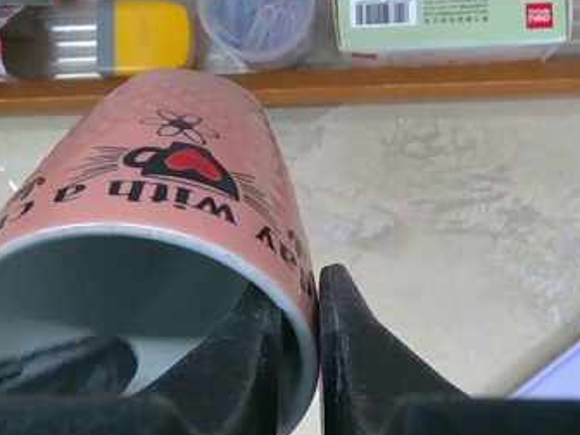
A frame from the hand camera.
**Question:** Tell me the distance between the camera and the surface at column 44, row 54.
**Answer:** 16.1 in

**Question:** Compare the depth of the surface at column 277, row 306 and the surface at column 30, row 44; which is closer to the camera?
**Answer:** the surface at column 277, row 306

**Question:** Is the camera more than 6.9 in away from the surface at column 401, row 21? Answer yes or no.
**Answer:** yes

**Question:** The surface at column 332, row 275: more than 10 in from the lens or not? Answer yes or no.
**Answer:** no

